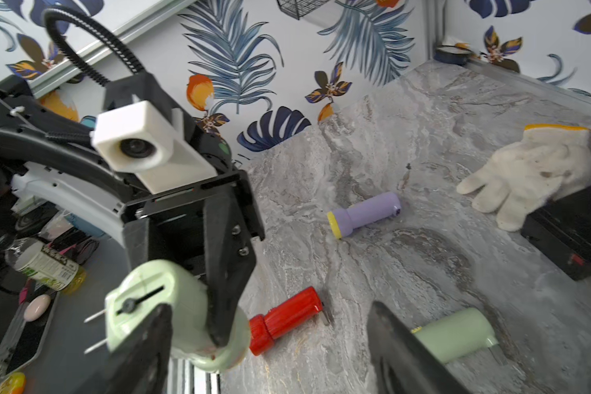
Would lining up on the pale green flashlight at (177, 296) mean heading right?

No.

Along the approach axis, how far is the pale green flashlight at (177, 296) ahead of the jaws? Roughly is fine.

2 centimetres forward.

